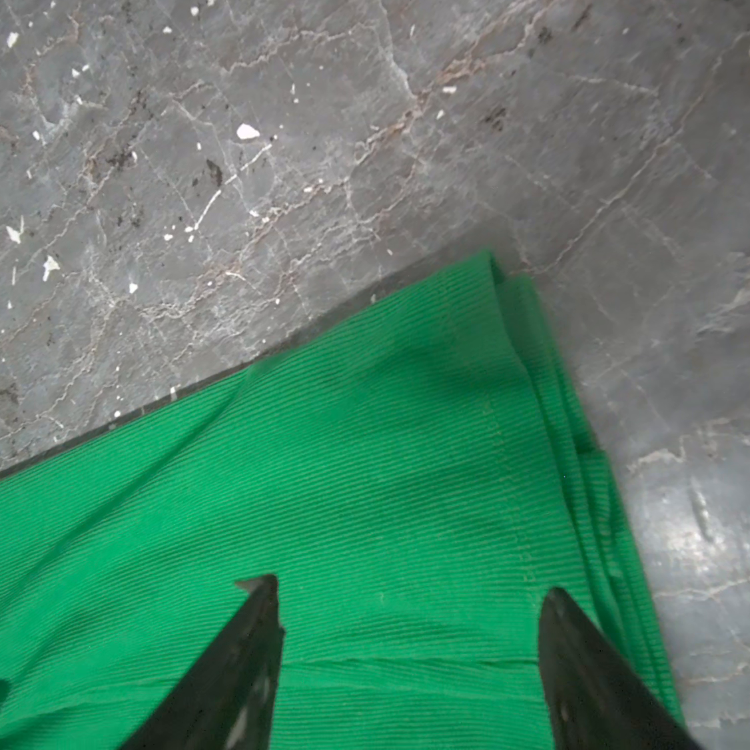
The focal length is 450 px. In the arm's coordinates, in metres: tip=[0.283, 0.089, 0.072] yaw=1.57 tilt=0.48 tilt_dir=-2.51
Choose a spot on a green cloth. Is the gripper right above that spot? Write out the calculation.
Green cloth: pixel (392, 468)
Where the gripper would land: (458, 504)
Gap right in the picture ~ -0.022 m
Gap up in the picture ~ 0.009 m
Picture right, in the arm's axes = (cos(yaw), sin(yaw)) = (cos(1.57), sin(1.57)) = (0.001, 1.000)
Picture up, in the arm's axes = (-sin(yaw), cos(yaw)) = (-1.000, 0.001)
Move = gap right * picture right + gap up * picture up = -0.022 * (0.001, 1.000) + 0.009 * (-1.000, 0.001) = (-0.009, -0.022) m
New position = tip + move = (0.283, 0.089) + (-0.009, -0.022) = (0.274, 0.067) m
Length of the move = sqrt((-0.009)**2 + (-0.022)**2) = 0.024 m
Lined up (within 0.02 m)? 0.024 >= 0.02, so no
